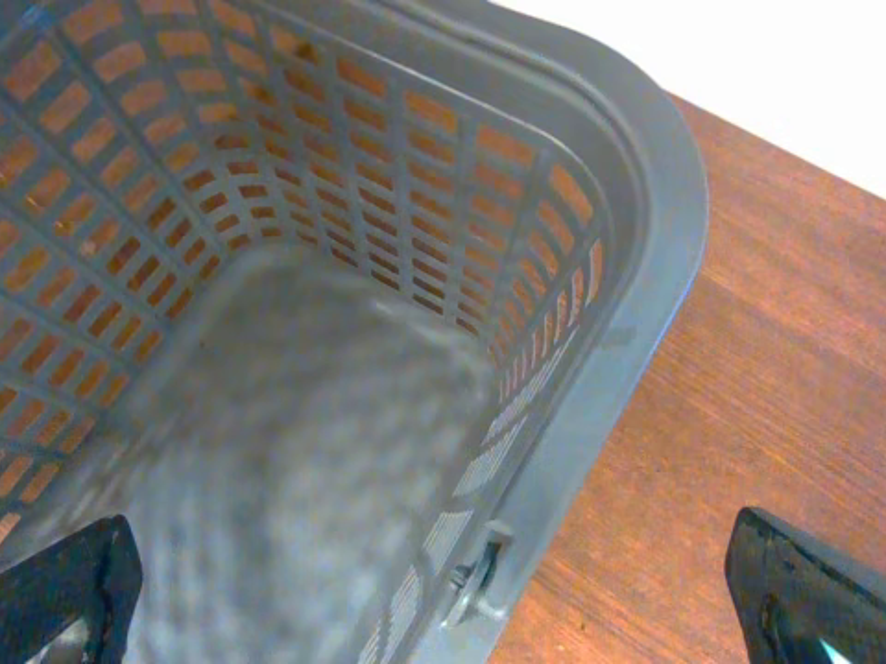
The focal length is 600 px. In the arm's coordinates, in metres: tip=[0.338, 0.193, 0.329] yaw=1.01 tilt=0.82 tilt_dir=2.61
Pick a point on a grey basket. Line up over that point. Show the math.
Grey basket: pixel (100, 141)
Where the gripper would land: (443, 553)
Gap right in the image ≈ -0.196 m
Gap up in the image ≈ 0.217 m
Image right, in the arm's axes = (cos(yaw), sin(yaw)) = (cos(1.01), sin(1.01)) = (0.532, 0.847)
Image up, in the arm's axes = (-sin(yaw), cos(yaw)) = (-0.847, 0.532)
Move = gap right × image right + gap up × image up = -0.196 × (0.532, 0.847) + 0.217 × (-0.847, 0.532) = (-0.288, -0.051) m
Goal = tip + move = (0.338, 0.193) + (-0.288, -0.051) = (0.050, 0.142) m
Length of the move = √((-0.288)² + (-0.051)²) = 0.292 m
Lined up before moving (within 0.02 m)? 0.292 ≥ 0.02, so no
